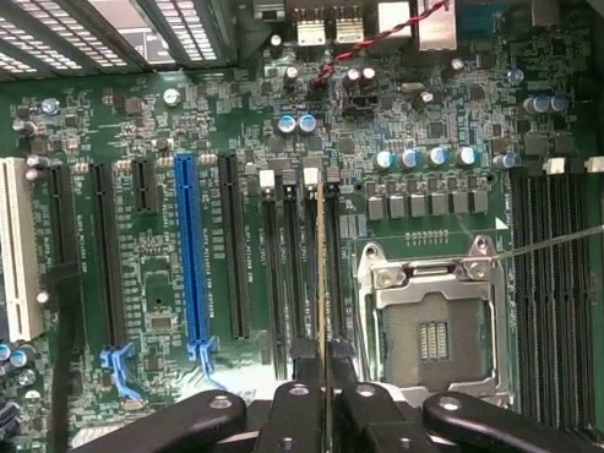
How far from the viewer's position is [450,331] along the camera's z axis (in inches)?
9.77

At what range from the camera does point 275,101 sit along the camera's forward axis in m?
0.237

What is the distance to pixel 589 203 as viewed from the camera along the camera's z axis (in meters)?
0.249

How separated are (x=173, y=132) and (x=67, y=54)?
59mm

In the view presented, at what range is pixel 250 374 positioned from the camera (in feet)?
0.806

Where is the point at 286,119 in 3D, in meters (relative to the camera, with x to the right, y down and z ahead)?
(-0.008, -0.052, 0.232)

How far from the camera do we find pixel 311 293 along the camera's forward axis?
0.244m

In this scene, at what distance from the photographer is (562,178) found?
0.800ft

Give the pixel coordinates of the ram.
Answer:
(322, 276)

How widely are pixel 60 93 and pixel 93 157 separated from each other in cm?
3.5

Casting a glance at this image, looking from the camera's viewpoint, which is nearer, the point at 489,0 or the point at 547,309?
the point at 489,0

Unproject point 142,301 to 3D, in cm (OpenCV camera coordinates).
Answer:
(-8.0, 3.8, 24.0)

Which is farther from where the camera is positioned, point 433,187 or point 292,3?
point 433,187

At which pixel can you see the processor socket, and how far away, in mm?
(429, 331), 248 mm

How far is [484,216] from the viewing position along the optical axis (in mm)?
247

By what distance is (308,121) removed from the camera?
9.16 inches

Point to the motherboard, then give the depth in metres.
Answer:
(143, 130), 0.234 metres

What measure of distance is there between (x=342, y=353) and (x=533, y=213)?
0.493 ft

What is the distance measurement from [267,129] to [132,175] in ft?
0.226
